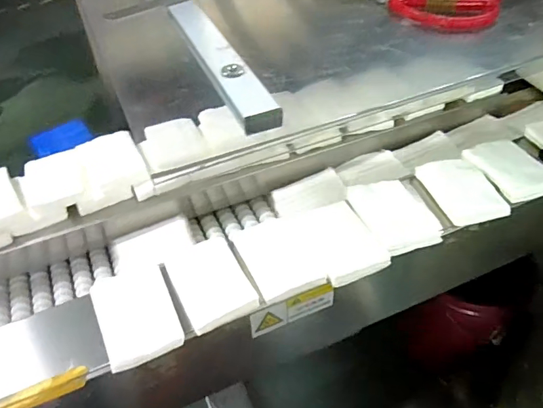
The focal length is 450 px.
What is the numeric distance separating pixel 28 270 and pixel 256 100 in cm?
44.5

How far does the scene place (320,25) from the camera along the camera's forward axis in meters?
0.706

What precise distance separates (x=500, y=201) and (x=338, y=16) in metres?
0.365

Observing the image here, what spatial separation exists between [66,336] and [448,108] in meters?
0.643

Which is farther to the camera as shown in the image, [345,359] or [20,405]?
[345,359]

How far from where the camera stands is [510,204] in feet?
1.873

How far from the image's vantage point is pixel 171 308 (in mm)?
469

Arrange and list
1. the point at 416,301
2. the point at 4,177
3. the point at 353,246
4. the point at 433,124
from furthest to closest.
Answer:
1. the point at 416,301
2. the point at 433,124
3. the point at 4,177
4. the point at 353,246

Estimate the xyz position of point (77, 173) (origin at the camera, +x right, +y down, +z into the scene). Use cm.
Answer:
(-27.1, -4.3, 61.5)

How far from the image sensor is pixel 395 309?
135.6cm

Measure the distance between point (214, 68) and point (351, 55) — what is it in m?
0.415

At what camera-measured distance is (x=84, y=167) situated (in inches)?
24.55

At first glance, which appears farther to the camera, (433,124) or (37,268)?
(433,124)

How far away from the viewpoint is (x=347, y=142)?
68.9cm

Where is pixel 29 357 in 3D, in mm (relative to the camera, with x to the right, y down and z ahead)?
(-281, 177, 510)

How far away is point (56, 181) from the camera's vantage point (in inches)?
23.56

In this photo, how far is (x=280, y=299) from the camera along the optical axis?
1.607 feet

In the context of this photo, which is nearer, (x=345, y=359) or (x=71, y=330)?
(x=71, y=330)

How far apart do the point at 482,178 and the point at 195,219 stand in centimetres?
39.0

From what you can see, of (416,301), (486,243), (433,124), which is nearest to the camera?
(433,124)

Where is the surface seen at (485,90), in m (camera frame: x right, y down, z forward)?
(0.337, -0.180, 0.738)

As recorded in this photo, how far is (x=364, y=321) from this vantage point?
4.557 ft
